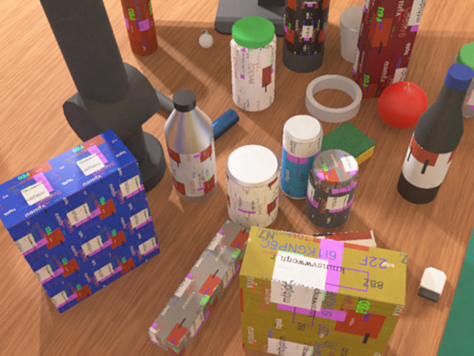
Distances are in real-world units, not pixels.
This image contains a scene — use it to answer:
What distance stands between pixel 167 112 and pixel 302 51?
0.263 m

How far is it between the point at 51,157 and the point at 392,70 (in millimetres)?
584

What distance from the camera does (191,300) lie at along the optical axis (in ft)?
2.283

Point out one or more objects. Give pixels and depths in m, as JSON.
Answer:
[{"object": "jar", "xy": [331, 188], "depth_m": 0.731}, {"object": "box", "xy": [200, 290], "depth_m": 0.704}]

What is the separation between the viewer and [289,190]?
823 mm

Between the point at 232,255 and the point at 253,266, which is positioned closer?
the point at 253,266

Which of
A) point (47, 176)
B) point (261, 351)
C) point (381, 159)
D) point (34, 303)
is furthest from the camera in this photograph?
point (381, 159)

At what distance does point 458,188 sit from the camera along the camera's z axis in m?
0.843

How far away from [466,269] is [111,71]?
138.1 centimetres

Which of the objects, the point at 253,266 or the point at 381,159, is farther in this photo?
the point at 381,159

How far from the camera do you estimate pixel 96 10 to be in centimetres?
64.6

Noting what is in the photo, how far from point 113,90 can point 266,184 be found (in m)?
0.234

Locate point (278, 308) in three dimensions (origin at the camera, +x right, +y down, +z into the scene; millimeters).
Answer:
(45, 138, 587)

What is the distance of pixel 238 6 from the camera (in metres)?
1.134

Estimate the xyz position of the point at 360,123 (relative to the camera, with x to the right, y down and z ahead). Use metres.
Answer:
(0.209, -0.092, 0.933)

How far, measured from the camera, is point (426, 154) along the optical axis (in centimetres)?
74.5

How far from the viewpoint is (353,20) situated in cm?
102.6

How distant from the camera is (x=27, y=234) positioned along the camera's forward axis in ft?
1.951
